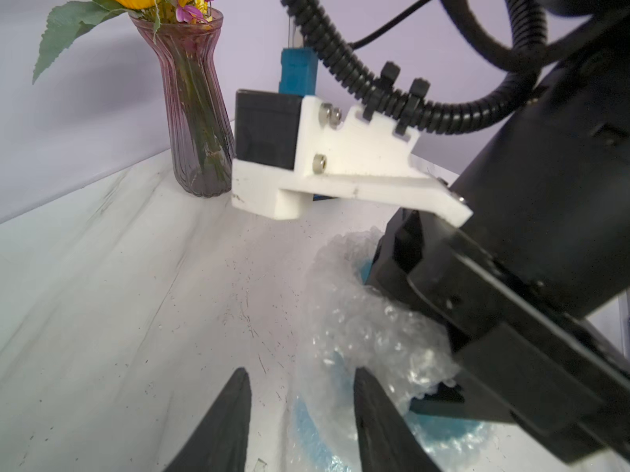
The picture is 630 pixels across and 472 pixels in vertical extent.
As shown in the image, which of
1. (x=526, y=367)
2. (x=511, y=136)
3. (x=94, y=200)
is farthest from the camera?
(x=94, y=200)

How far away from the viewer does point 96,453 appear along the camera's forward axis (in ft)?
0.70

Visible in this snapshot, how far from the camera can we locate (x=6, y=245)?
322mm

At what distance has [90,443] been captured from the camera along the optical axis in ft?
0.71

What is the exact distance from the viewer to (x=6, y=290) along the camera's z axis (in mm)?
287

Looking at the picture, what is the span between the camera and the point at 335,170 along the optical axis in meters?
0.11

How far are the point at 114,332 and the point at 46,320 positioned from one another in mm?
74

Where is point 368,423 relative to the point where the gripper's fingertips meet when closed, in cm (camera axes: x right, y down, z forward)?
(1.8, 0.2, -1.7)

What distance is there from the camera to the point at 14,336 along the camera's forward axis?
0.26m

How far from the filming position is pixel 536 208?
80 millimetres

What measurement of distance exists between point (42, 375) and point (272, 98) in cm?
32.3

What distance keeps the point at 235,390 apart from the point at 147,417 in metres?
0.22

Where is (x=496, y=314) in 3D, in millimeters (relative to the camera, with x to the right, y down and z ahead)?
(45, 18, 67)

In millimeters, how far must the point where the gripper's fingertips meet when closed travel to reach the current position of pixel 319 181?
70

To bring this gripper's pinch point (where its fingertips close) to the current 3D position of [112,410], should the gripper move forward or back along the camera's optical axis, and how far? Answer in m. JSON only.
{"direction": "forward", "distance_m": 0.135}

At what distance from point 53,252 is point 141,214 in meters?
0.10

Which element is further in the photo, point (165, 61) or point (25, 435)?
point (165, 61)

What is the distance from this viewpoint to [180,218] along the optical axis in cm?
38.2

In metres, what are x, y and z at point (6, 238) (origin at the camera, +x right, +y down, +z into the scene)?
(-0.395, 0.003, 0.328)

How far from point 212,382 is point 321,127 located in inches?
9.83

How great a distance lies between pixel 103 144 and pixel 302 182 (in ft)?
1.55

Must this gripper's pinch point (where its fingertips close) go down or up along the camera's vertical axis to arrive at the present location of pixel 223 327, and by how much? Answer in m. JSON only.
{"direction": "down", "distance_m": 0.044}

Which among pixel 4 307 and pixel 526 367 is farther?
pixel 4 307

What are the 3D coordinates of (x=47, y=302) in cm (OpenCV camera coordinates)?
(-29.5, 6.8, 28.3)

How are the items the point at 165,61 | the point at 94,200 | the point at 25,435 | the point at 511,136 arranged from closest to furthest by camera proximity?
the point at 511,136 → the point at 25,435 → the point at 165,61 → the point at 94,200

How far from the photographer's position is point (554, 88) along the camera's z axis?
85 mm

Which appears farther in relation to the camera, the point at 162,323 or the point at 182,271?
the point at 182,271
